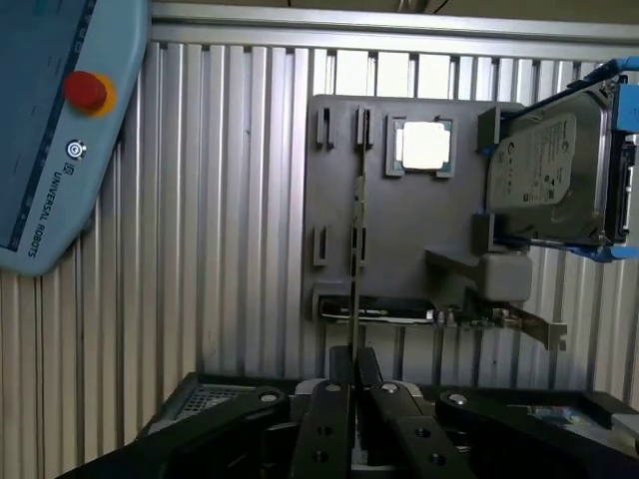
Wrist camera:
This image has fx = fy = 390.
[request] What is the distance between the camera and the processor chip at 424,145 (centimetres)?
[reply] 35.8 centimetres
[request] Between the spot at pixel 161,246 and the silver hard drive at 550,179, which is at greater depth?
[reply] The spot at pixel 161,246
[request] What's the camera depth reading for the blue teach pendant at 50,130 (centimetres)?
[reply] 33.4 centimetres
